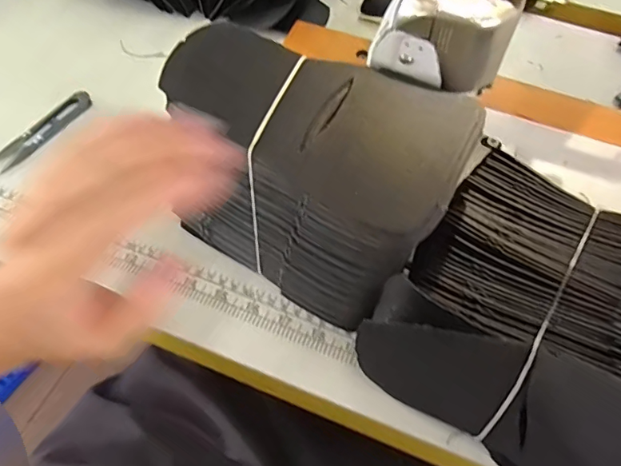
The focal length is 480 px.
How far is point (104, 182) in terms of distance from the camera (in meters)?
0.175

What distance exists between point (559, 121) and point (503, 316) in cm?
24.7

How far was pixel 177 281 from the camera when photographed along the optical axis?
35.5cm

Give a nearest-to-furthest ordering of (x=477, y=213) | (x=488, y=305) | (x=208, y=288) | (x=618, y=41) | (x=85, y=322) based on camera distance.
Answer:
(x=85, y=322) < (x=488, y=305) < (x=477, y=213) < (x=208, y=288) < (x=618, y=41)

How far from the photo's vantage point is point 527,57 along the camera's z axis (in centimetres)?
52.3

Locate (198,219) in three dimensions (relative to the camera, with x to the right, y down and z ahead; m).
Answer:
(-0.082, -0.011, 0.356)

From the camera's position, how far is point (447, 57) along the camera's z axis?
0.890 feet

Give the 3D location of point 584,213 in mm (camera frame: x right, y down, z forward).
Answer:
(170, -12, 295)

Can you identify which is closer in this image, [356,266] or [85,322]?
[85,322]

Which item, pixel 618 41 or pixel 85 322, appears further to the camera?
pixel 618 41

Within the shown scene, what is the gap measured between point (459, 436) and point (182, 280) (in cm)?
21.5

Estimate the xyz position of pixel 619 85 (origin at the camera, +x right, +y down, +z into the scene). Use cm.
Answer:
(33.2, -15.9, 50.6)

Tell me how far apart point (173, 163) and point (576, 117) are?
398mm

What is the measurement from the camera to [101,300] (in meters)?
0.196

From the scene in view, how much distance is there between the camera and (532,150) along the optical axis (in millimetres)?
417

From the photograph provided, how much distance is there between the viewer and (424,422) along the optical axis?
315mm

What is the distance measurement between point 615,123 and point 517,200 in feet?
0.689

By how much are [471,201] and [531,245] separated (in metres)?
0.052

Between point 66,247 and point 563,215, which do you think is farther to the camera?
point 563,215

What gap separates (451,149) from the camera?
9.85 inches

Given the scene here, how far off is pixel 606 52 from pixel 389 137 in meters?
0.435

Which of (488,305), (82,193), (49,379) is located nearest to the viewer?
(82,193)

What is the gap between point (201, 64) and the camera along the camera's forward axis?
0.282m
